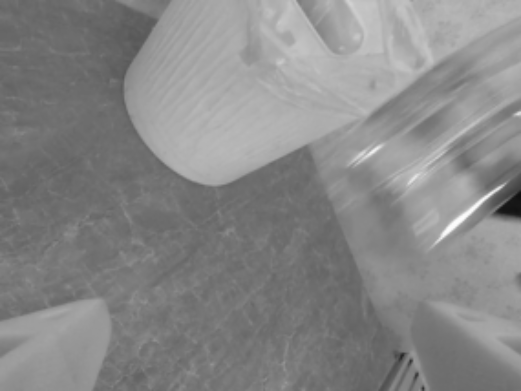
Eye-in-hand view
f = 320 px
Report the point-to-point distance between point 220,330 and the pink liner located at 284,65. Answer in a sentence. The distance from point 220,330 to the pink liner located at 284,65 is 29.2 centimetres.
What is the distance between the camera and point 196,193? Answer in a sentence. Point 196,193 sits 43.0 centimetres from the camera.
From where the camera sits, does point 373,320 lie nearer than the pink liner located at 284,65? No.
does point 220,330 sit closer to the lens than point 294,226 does Yes.
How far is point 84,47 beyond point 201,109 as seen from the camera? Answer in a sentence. The range offset of point 84,47 beyond point 201,109 is 5.4 centimetres.
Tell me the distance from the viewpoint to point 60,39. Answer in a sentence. Looking through the camera, point 60,39 is about 36.8 centimetres away.
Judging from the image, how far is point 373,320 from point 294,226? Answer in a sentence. The real-world distance between point 373,320 and point 294,226 is approximately 28.0 centimetres.
